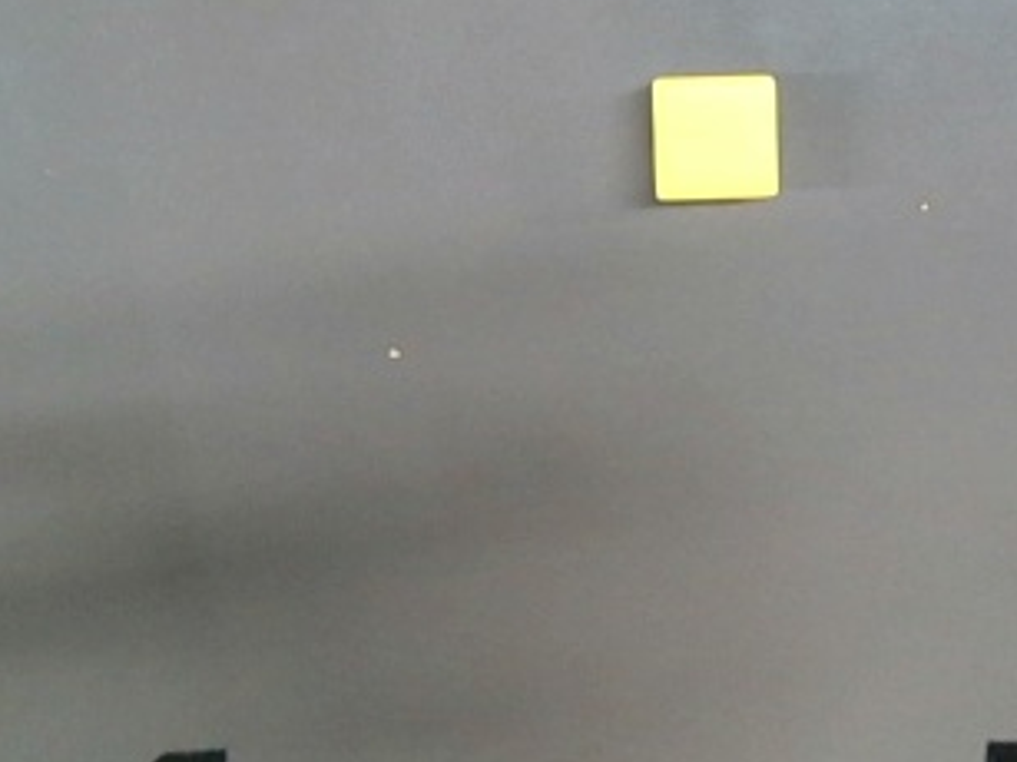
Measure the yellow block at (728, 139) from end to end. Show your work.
Physical size ≈ 5.2 cm
Opposite edges: (650, 139), (780, 139)
Size in pixels = 780 - 650 = 130 px
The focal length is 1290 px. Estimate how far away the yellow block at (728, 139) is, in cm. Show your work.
Depth = focal length · physical size / size in pixels = 1290 · 5.2 / 130 = 51.6 cm
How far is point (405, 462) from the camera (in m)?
0.59
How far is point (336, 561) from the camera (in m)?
0.60
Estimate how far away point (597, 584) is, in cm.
59.9
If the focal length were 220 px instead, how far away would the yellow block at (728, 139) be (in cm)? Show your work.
Depth = focal length · physical size / size in pixels = 220 · 5.2 / 130 = 8.8 cm
